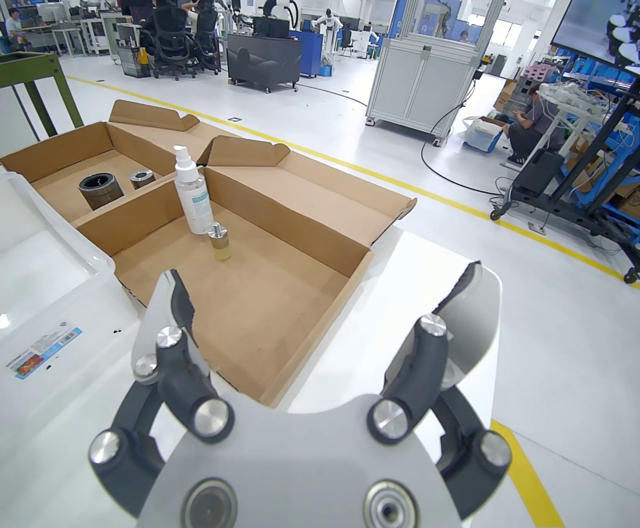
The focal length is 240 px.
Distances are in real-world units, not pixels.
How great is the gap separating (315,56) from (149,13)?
8.468 ft

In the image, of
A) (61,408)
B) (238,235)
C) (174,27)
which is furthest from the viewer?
(174,27)

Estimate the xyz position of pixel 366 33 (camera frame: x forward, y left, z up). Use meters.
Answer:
(5.202, -1.256, 5.101)

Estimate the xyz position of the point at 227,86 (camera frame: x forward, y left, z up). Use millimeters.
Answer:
(3335, 1222, 2408)

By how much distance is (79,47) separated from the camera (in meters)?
4.11

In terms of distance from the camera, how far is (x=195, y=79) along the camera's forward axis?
3468 millimetres

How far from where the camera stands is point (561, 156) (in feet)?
4.85

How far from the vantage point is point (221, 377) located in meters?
0.25

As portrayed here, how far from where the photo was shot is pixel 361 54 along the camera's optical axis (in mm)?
5770

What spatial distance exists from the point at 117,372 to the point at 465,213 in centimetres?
199.1

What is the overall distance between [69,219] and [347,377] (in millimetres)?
511

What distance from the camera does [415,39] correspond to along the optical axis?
2.18m

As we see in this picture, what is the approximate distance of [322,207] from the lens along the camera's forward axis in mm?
400

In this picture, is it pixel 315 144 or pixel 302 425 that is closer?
pixel 302 425

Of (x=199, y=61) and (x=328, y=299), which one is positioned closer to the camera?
(x=328, y=299)

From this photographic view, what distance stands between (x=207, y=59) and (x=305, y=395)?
515.5 cm

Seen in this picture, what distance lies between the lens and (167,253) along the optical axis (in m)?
0.36

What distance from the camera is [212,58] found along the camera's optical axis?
377.4 centimetres

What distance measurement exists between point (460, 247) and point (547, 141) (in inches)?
46.21

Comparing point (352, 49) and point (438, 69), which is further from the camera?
point (352, 49)

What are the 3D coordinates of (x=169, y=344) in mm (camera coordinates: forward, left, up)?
(76, 47, -29)

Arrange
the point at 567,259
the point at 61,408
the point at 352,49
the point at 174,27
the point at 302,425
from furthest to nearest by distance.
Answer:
1. the point at 352,49
2. the point at 174,27
3. the point at 567,259
4. the point at 61,408
5. the point at 302,425

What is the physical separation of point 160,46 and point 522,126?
4.74m
